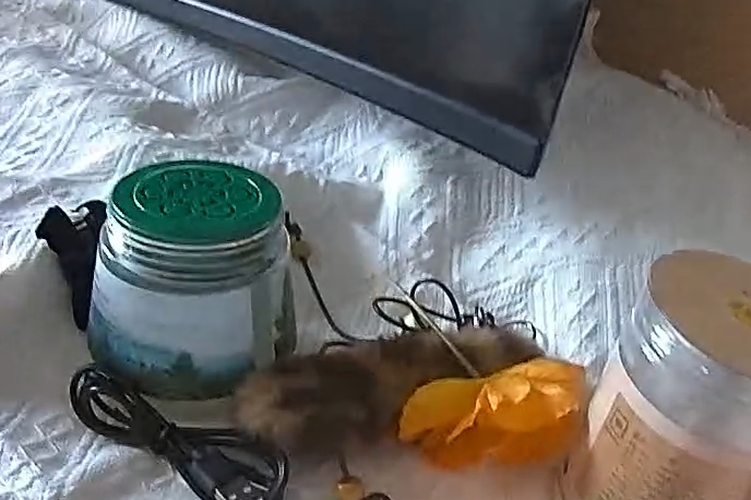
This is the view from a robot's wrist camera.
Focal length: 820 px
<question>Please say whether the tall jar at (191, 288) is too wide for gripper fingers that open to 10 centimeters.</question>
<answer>No.</answer>
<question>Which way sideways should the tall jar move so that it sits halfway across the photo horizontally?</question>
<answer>Right.</answer>
